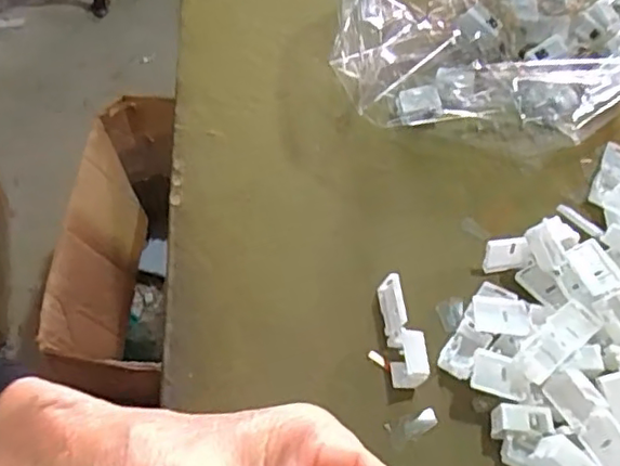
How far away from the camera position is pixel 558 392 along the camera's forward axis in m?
0.32

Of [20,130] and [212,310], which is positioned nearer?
[212,310]

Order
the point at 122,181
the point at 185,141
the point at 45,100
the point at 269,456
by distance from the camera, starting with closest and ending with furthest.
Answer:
the point at 269,456 → the point at 185,141 → the point at 122,181 → the point at 45,100

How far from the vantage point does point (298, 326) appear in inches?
13.03

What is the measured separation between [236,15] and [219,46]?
0.03 meters

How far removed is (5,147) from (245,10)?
0.97 metres

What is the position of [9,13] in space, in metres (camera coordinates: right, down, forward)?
(-0.644, -0.469, 1.399)

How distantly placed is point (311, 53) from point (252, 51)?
1.59 inches

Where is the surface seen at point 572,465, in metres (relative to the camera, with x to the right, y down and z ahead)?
(0.112, 0.099, 0.278)

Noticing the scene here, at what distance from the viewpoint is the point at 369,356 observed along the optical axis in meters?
0.33

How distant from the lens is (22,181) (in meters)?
1.24

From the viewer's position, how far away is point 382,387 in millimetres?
323

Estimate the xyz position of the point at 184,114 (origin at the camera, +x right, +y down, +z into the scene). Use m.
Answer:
(-0.079, -0.075, 0.411)

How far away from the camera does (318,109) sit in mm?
421

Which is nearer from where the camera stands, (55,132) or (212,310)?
(212,310)

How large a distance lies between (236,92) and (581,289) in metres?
0.24

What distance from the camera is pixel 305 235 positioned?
0.36m

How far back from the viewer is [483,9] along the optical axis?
1.477ft

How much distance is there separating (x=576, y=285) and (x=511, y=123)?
0.388 feet

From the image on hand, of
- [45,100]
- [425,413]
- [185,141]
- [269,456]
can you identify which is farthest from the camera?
[45,100]

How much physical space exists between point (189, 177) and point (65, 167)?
991 millimetres

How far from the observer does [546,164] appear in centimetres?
41.3

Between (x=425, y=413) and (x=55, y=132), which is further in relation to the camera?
(x=55, y=132)
